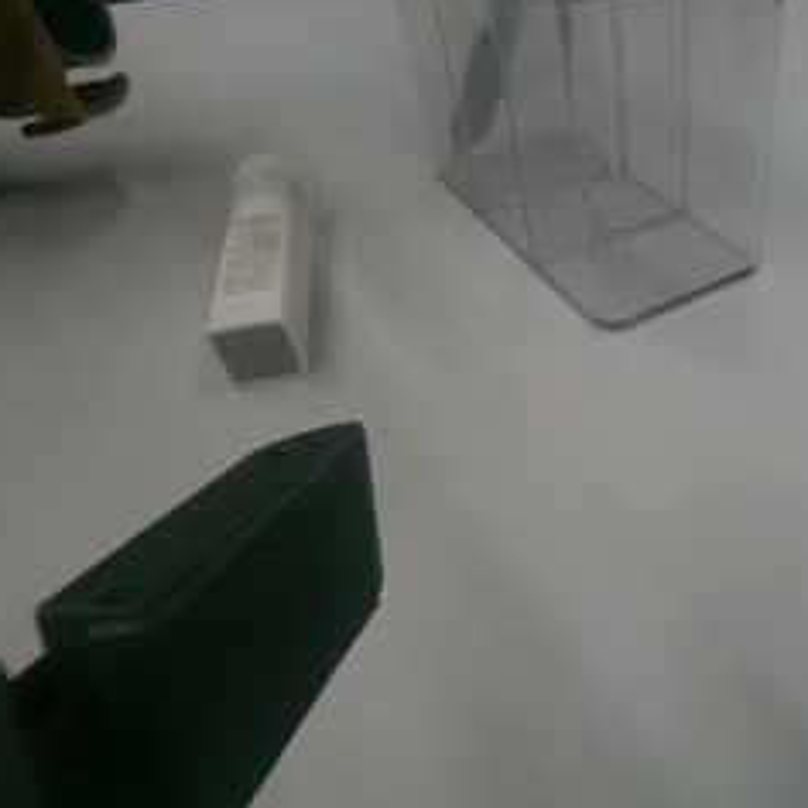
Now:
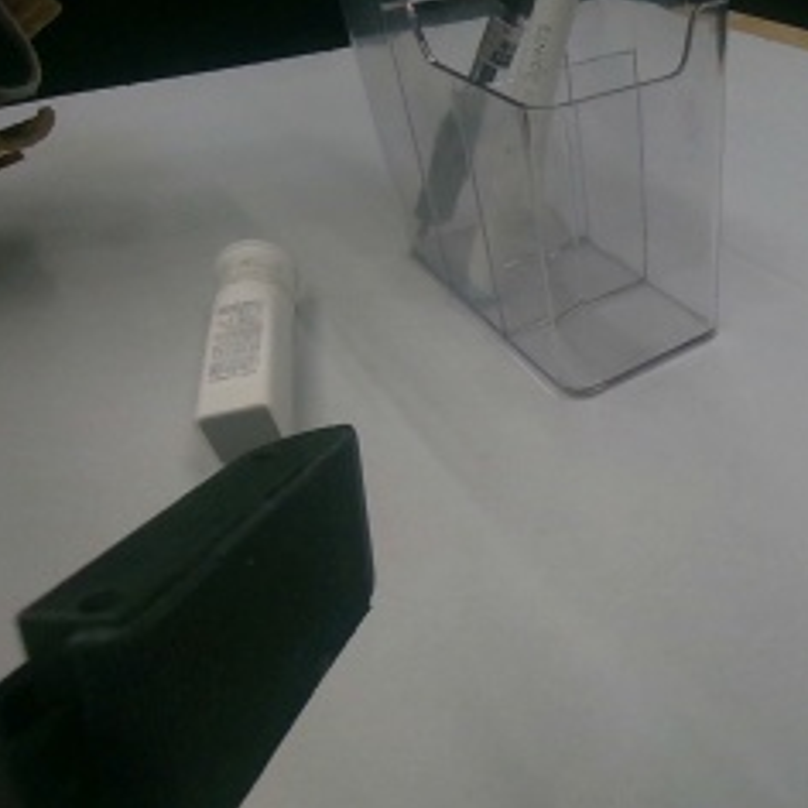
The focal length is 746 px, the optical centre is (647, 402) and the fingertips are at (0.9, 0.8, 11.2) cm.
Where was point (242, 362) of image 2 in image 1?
[257, 276]
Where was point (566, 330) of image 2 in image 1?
[599, 260]
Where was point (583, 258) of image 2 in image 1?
[620, 187]
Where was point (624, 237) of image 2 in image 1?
[664, 167]
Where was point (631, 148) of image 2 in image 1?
[677, 66]
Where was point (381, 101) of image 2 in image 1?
[412, 10]
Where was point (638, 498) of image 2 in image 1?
[668, 437]
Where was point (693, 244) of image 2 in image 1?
[738, 176]
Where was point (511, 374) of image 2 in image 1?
[538, 303]
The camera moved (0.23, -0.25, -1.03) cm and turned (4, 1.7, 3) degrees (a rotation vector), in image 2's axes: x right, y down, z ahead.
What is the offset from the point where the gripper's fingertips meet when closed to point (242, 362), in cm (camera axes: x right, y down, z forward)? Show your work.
Match in image 1: (257, 276)
Lens distortion: small, but the parallax is too slight for a reliable depth
Estimated depth ≈ 20.6 cm
Right of the camera = (x - centre x) × depth / focal length = (242 - 647) × 20.6 / 746 = -11.2 cm
Down from the camera = (y - centre y) × depth / focal length = (362 - 402) × 20.6 / 746 = -1.1 cm
From the fingertips = (right, down, depth) - fingertips = (-11.2, -1.1, 20.6) - (0.9, 0.8, 11.2) = (-12.1, -1.9, 9.4) cm
Is that point where the fingertips would close? no
